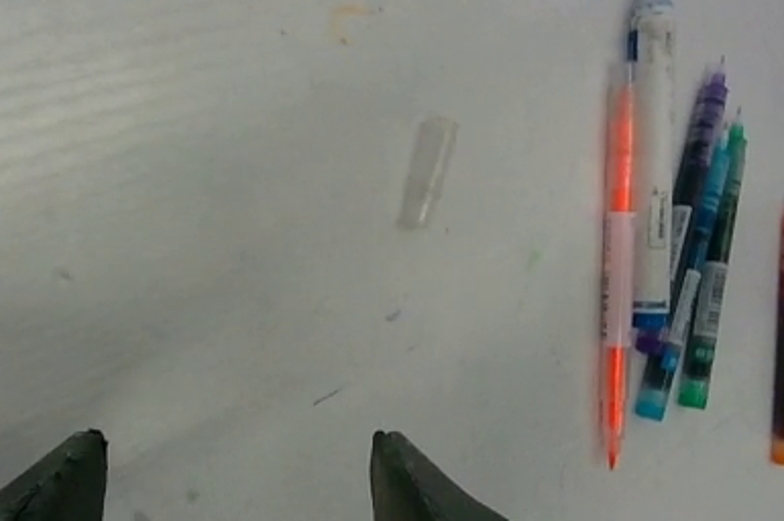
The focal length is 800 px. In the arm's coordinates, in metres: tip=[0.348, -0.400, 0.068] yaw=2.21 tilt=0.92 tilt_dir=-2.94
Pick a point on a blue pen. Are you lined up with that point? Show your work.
Blue pen: pixel (658, 375)
Where the gripper would land if it went straight down: (140, 404)
Offset right in the picture ~ 0.202 m
Offset up in the picture ~ -0.002 m
Picture right, in the arm's axes = (cos(yaw), sin(yaw)) = (cos(2.21), sin(2.21)) = (-0.597, 0.803)
Picture up, in the arm's axes = (-sin(yaw), cos(yaw)) = (-0.803, -0.597)
Move = offset right * picture right + offset up * picture up = 0.202 * (-0.597, 0.803) + (-0.002) * (-0.803, -0.597) = (-0.119, 0.163) m
New position = tip + move = (0.348, -0.400) + (-0.119, 0.163) = (0.229, -0.237) m
Length of the move = sqrt((-0.119)**2 + 0.163**2) = 0.202 m
Lined up (within 0.02 m)? 0.202 >= 0.02, so no
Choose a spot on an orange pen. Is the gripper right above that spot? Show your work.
Orange pen: pixel (618, 226)
Where the gripper would land if it went straight down: (140, 404)
Offset right in the picture ~ 0.175 m
Offset up in the picture ~ 0.053 m
Picture right, in the arm's axes = (cos(yaw), sin(yaw)) = (cos(2.21), sin(2.21)) = (-0.597, 0.803)
Picture up, in the arm's axes = (-sin(yaw), cos(yaw)) = (-0.803, -0.597)
Move = offset right * picture right + offset up * picture up = 0.175 * (-0.597, 0.803) + 0.053 * (-0.803, -0.597) = (-0.147, 0.109) m
New position = tip + move = (0.348, -0.400) + (-0.147, 0.109) = (0.201, -0.291) m
Length of the move = sqrt((-0.147)**2 + 0.109**2) = 0.183 m
Lined up (within 0.02 m)? 0.183 >= 0.02, so no
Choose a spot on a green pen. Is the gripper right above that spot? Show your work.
Green pen: pixel (699, 361)
Where the gripper would land if it went straight down: (140, 404)
Offset right in the picture ~ 0.227 m
Offset up in the picture ~ 0.003 m
Picture right, in the arm's axes = (cos(yaw), sin(yaw)) = (cos(2.21), sin(2.21)) = (-0.597, 0.803)
Picture up, in the arm's axes = (-sin(yaw), cos(yaw)) = (-0.803, -0.597)
Move = offset right * picture right + offset up * picture up = 0.227 * (-0.597, 0.803) + 0.003 * (-0.803, -0.597) = (-0.138, 0.180) m
New position = tip + move = (0.348, -0.400) + (-0.138, 0.180) = (0.210, -0.220) m
Length of the move = sqrt((-0.138)**2 + 0.180**2) = 0.227 m
Lined up (within 0.02 m)? 0.227 >= 0.02, so no
